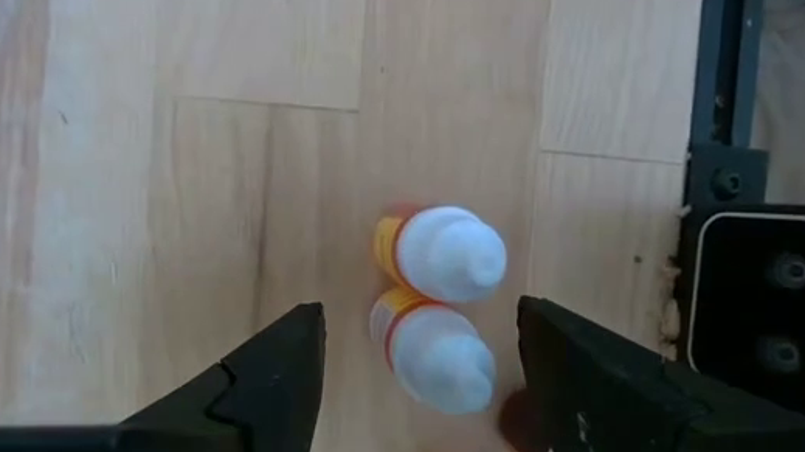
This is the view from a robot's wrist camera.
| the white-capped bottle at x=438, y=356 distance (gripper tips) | 2.5 cm |
